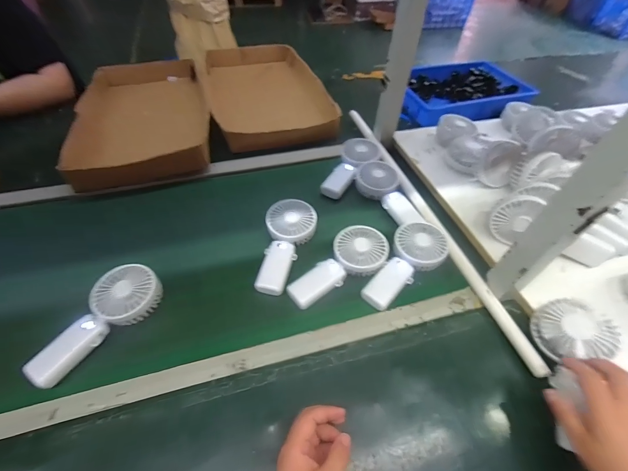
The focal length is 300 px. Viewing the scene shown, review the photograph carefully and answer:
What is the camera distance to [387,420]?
1.215 feet

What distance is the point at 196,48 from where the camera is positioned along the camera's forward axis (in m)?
1.67

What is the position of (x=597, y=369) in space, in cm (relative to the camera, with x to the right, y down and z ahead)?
(31.6, 15.0, 33.7)

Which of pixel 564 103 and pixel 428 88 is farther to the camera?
pixel 564 103

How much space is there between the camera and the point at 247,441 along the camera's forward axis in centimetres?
35.8

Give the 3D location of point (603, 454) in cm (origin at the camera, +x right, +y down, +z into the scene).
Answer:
(28.4, 21.5, 29.7)

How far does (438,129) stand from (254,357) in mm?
637

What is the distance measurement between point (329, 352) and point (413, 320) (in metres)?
0.14

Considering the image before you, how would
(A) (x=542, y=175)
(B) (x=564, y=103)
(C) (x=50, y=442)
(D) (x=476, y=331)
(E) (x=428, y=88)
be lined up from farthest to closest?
(B) (x=564, y=103)
(E) (x=428, y=88)
(A) (x=542, y=175)
(D) (x=476, y=331)
(C) (x=50, y=442)

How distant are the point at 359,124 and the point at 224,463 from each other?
725mm

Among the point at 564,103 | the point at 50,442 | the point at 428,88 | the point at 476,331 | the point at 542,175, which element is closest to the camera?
the point at 50,442

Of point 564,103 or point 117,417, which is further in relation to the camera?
point 564,103

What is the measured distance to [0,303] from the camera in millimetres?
599

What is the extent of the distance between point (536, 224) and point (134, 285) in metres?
0.56

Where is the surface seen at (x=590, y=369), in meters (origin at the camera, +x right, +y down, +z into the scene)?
(0.310, 0.151, 0.339)

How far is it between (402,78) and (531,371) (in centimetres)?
56.0

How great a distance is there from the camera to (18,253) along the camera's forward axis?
634 mm

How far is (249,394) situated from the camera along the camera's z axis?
1.263 feet

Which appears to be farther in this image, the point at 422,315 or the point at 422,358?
the point at 422,315

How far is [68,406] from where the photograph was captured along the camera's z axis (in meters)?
0.37

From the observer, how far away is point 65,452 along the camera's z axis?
13.41 inches

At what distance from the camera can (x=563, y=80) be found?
105.8 centimetres

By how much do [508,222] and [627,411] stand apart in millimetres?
278
